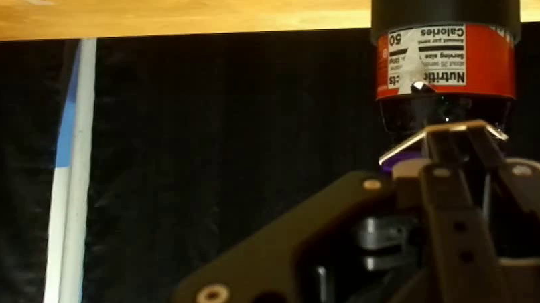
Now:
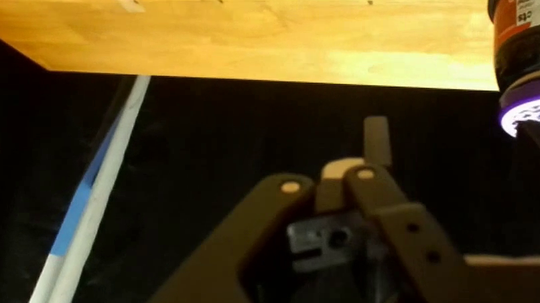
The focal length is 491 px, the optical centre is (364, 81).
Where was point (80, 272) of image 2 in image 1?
[86, 197]
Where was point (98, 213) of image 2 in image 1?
[87, 146]
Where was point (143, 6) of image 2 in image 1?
[51, 1]
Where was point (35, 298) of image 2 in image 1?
[53, 225]
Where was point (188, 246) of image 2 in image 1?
[177, 167]
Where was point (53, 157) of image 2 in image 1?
[27, 106]
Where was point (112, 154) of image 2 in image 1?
[83, 90]
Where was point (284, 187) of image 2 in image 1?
on the gripper
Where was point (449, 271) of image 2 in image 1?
on the gripper
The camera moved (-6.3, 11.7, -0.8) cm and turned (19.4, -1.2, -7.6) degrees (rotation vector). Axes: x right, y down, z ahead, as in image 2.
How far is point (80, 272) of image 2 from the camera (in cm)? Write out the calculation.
Match in image 1: (86, 197)
Lens distortion: small
Without the rotation = (86, 197) rotated by (-19.4, 1.2, 7.6) degrees = (36, 347)
Disparity in y = 347 - 272 = 75 px
Pixels from centre = 347 - 81 = 266 px
Depth = (focal length * move down - pixels from centre * move ahead) / disparity = (491 * 11.7 - 266 * (-0.8)) / 75 = (5744.7 - (-212.8)) / 75 = 5957.5 / 75 = 79.4 cm
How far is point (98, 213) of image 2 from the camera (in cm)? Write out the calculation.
Match in image 1: (87, 146)
Lens distortion: small
Without the rotation = (87, 146) rotated by (-19.4, 1.2, 7.6) degrees = (56, 286)
Disparity in y = 286 - 213 = 73 px
Pixels from centre = 286 - 81 = 205 px
Depth = (focal length * move down - pixels from centre * move ahead) / disparity = (491 * 11.7 - 205 * (-0.8)) / 73 = (5744.7 - (-164)) / 73 = 5908.7 / 73 = 80.9 cm
